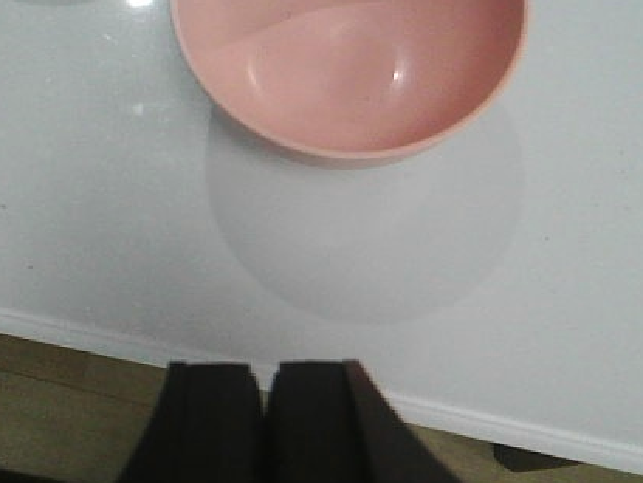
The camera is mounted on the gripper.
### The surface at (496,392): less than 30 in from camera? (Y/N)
Y

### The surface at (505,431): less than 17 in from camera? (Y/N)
Y

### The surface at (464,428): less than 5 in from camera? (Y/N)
N

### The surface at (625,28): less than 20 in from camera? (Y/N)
Y

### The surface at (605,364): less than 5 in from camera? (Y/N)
N

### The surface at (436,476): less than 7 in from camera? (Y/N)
Y

